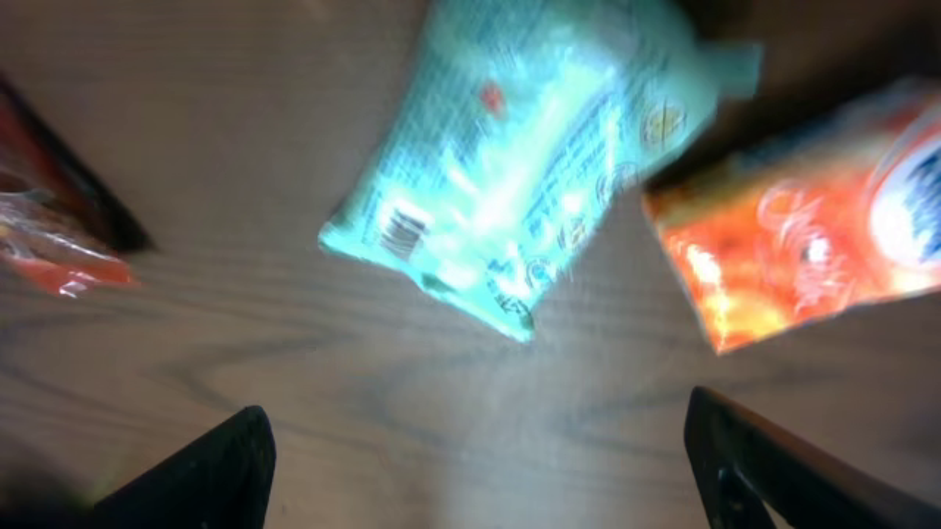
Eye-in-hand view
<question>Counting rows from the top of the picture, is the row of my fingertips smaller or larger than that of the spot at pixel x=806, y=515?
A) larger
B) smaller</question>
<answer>B</answer>
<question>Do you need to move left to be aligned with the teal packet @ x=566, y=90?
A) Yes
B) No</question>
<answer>B</answer>
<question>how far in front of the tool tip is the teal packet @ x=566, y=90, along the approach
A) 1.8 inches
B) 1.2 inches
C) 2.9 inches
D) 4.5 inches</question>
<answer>A</answer>
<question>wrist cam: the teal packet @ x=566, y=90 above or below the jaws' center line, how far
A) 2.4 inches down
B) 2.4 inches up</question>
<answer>B</answer>
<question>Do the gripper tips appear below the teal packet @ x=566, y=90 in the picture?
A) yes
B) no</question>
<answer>A</answer>
